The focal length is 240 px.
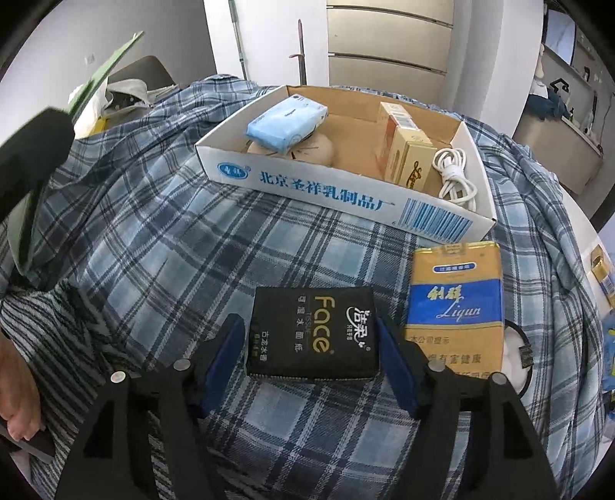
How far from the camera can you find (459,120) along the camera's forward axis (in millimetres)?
207

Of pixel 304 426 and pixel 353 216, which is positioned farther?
pixel 353 216

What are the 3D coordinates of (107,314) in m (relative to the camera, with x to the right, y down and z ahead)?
(-0.153, 0.044, 0.129)

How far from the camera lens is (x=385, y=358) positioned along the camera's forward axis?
92 millimetres

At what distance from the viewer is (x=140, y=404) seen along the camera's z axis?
5.5cm

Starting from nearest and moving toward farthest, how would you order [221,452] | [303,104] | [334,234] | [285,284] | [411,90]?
[221,452]
[285,284]
[334,234]
[303,104]
[411,90]

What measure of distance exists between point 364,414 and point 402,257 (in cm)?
10.4

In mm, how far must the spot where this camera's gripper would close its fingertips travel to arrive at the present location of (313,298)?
23

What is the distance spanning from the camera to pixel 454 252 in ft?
0.395

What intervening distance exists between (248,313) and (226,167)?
0.119 metres

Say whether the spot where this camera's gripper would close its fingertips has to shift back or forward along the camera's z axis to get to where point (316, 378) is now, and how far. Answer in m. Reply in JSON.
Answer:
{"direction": "back", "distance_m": 0.034}

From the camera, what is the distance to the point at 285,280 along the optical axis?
0.148 metres

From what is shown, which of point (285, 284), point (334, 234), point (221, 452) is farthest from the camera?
point (334, 234)

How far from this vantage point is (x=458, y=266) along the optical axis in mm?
114

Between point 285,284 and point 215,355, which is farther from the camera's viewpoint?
point 285,284

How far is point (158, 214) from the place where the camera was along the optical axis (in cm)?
18.5

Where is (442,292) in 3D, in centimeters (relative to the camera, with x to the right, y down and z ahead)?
(7.4, 1.9, 11.1)

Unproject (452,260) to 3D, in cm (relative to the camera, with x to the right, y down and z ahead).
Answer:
(8.4, 0.2, 11.8)

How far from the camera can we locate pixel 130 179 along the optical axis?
0.219 meters

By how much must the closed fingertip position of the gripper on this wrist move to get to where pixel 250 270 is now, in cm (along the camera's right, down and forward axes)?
(-3.8, -2.8, 2.3)

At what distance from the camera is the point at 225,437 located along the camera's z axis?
9.4 cm

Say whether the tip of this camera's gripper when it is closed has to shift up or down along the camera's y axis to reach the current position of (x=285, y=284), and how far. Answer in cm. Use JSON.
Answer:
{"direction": "up", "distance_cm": 1.9}

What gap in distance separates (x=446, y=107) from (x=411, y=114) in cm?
147.3

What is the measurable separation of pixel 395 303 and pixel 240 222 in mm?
125

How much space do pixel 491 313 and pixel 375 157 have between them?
0.184 m

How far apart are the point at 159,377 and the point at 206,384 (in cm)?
2.1

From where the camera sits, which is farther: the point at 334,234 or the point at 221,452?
the point at 334,234
